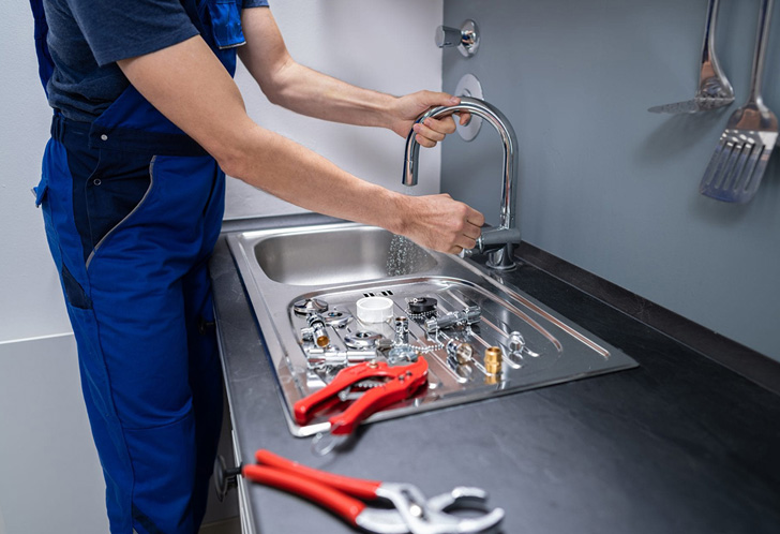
Prompt: Which item takes up more length in the real world, the wall escutcheon plate at 474,92 or the chrome plumbing fitting at 454,320?
Response: It's the wall escutcheon plate.

Prompt: Tell me which of the wall escutcheon plate at 474,92 and the red-handled pliers at 369,399 sits nearer to the lens.
Response: The red-handled pliers is closest.

